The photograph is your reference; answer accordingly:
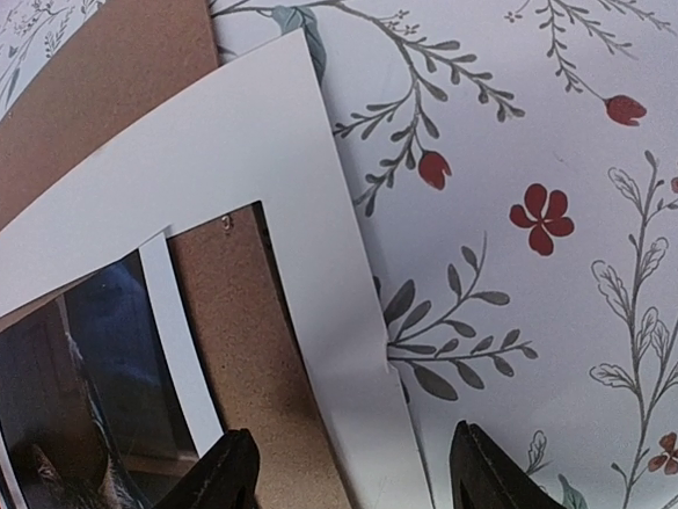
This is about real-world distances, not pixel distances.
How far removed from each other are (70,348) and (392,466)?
5.80 inches

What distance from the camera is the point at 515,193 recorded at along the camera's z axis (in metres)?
0.093

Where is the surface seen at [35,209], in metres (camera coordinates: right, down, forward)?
(-0.159, -0.023, 0.164)

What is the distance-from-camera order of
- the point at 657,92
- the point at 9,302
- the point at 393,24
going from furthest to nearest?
the point at 9,302 > the point at 393,24 > the point at 657,92

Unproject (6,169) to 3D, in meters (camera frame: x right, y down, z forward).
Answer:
(-0.209, -0.051, 0.183)

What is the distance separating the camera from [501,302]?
0.093m

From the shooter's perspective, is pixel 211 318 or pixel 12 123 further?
pixel 12 123

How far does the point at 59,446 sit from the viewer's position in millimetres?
157

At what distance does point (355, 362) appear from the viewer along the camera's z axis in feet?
0.349

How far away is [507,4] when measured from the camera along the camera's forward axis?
3.64 inches

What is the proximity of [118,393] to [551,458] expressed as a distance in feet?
0.505

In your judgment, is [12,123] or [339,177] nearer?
[339,177]

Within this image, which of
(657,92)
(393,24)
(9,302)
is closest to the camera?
(657,92)

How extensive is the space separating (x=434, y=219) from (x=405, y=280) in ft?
0.057

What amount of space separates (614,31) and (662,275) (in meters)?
0.069

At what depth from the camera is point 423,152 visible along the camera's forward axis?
10.1cm

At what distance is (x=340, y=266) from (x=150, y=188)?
7.7 cm

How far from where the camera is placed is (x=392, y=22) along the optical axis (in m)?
0.105

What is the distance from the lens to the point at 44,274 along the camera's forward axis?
0.158 meters

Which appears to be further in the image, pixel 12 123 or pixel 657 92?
pixel 12 123

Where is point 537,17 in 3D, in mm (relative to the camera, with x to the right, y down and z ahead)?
(57, -68, 89)

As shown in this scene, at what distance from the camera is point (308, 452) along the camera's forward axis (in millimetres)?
107

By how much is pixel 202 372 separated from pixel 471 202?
97 mm
